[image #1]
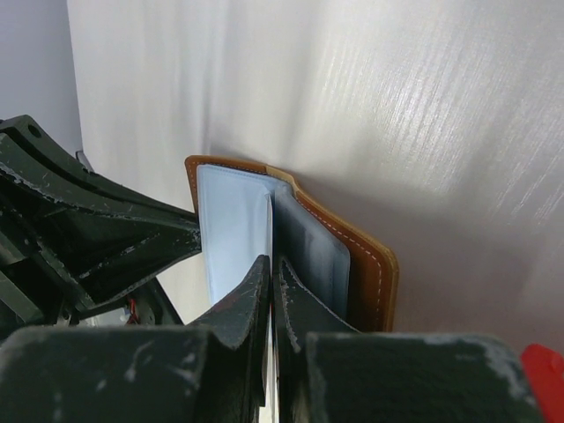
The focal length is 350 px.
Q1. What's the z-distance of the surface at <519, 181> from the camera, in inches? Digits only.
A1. 3.4

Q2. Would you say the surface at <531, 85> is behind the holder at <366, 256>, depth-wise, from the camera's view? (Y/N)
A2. N

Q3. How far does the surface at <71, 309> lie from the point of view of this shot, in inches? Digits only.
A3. 7.5

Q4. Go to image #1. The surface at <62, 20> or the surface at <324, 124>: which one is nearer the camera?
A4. surface at <324, 124>

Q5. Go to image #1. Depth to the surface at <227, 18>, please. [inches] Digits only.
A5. 6.8

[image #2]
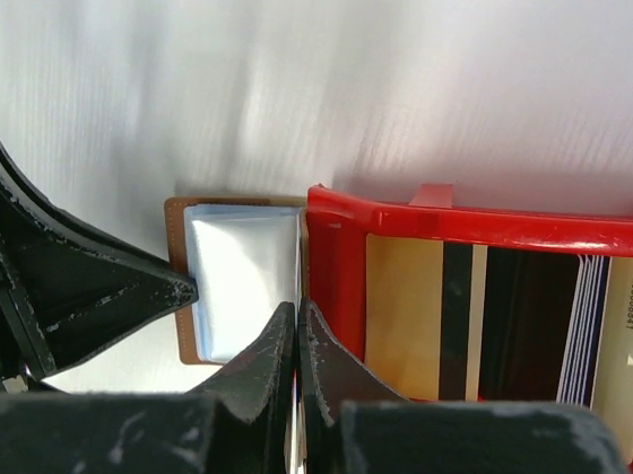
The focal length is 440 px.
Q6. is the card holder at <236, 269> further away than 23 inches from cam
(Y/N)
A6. N

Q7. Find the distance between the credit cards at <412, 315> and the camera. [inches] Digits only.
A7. 8.0

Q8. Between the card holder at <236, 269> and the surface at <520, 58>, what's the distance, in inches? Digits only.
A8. 6.6

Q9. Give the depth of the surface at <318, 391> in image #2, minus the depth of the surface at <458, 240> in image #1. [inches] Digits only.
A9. -1.0

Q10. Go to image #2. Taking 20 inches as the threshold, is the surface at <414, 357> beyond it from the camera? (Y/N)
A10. N

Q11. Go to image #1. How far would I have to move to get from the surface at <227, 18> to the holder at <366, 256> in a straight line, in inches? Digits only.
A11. 5.4

